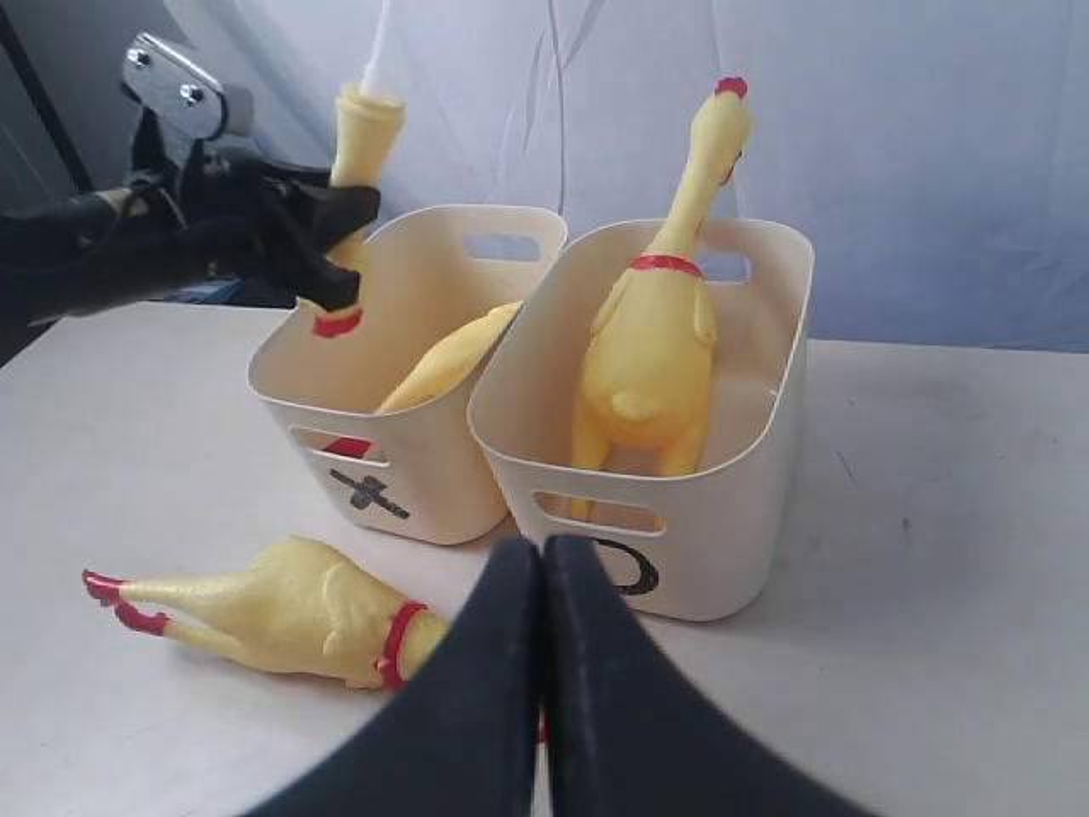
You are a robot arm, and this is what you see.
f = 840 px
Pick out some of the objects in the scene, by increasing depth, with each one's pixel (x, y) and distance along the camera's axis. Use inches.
1. beige plastic bin: [698, 547], 17.8 in
2. beige plastic bin: [419, 472], 21.4 in

